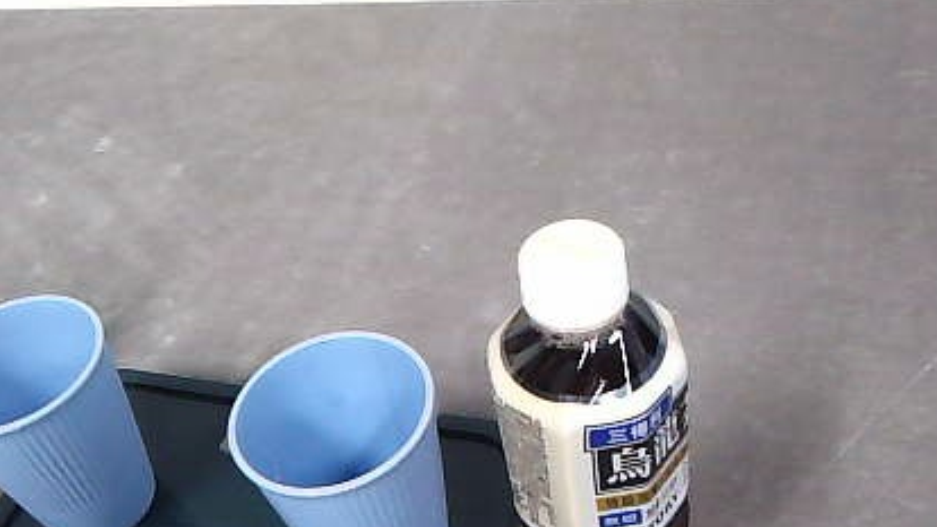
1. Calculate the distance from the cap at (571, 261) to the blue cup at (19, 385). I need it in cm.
31.2 cm
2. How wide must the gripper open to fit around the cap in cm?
3.1 cm
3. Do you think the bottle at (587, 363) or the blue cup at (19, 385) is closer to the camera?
the bottle
